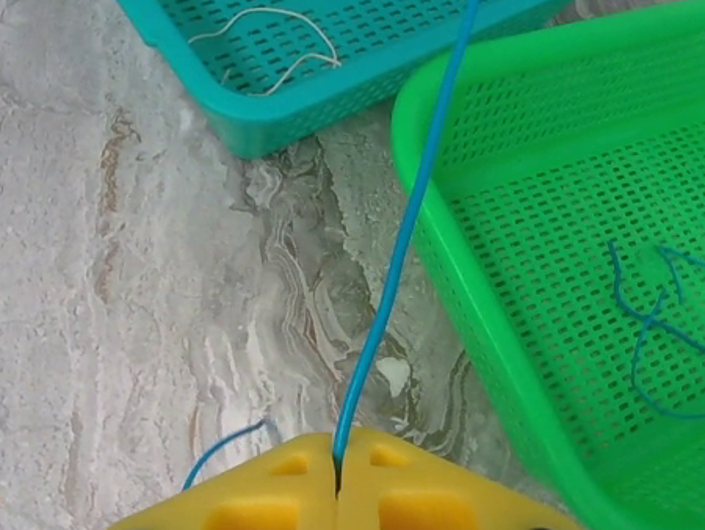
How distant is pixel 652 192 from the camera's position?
1.430 feet

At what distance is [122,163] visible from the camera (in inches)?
14.02

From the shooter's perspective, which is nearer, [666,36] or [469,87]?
[469,87]

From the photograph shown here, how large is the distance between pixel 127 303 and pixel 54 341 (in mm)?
41

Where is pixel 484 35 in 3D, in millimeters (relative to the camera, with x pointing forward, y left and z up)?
(330, -72, 126)

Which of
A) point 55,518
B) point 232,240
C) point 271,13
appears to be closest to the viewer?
point 55,518

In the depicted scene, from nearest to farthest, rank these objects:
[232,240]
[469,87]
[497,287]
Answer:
1. [469,87]
2. [232,240]
3. [497,287]

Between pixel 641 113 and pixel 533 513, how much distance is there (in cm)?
43.7

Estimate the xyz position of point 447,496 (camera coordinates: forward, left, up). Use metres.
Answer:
(0.073, -0.011, -0.027)

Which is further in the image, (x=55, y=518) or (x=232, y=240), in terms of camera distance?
(x=232, y=240)

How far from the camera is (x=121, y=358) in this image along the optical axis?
31.5 cm

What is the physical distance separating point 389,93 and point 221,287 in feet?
0.55

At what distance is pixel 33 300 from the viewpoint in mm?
315

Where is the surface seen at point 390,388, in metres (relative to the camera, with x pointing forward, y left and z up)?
(0.343, -0.021, -0.068)

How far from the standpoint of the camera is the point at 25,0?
38.2cm

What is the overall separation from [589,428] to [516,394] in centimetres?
12.7

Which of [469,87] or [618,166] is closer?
[469,87]

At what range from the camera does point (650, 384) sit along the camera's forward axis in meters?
0.38

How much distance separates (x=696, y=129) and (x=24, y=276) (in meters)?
0.48

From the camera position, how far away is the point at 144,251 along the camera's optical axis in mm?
339

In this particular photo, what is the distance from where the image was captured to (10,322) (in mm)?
309

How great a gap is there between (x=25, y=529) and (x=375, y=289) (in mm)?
212

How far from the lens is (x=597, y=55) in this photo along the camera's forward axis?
35.8 centimetres
